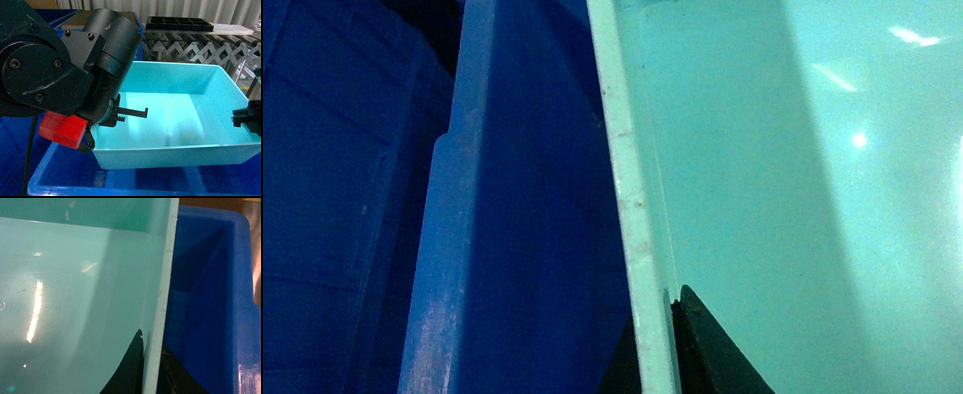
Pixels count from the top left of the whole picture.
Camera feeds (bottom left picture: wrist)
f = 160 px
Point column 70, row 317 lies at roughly 165 millimetres from the camera.
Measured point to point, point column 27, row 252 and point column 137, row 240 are 124 millimetres apart.
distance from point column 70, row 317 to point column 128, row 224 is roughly 117 millimetres
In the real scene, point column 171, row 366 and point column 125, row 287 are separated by 112 millimetres, point to point.
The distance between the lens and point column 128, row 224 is 177 millimetres.
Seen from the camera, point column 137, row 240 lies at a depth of 182 millimetres.
